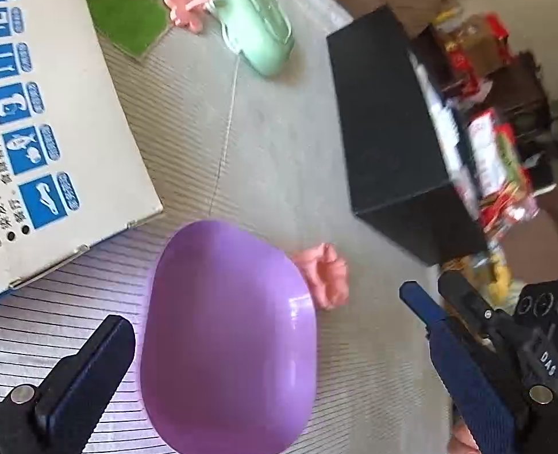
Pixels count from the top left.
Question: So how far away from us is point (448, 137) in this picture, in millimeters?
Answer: 622 mm

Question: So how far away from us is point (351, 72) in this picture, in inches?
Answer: 17.8 in

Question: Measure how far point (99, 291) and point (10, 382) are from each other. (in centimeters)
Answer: 6.3 cm

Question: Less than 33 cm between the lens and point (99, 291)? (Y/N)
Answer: Y

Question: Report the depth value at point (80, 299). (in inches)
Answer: 5.6 in

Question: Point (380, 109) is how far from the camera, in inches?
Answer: 15.8 in

